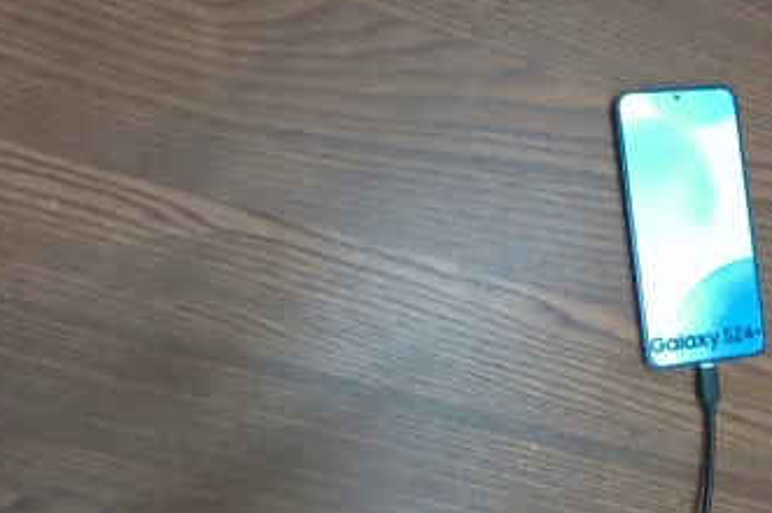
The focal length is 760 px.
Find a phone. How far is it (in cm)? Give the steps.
Location: (682, 120)
Edge pixels: (673, 89), (707, 362)
Size in the image = √((707 − 673)² + (362 − 89)²) = 275 px
Real size ≈ 15.6 cm
Depth = focal length × real size / size in the image = 760 × 15.6 / 275 = 43.1 cm
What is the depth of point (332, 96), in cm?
39.6
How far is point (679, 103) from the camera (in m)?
0.429
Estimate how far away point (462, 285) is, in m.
0.409
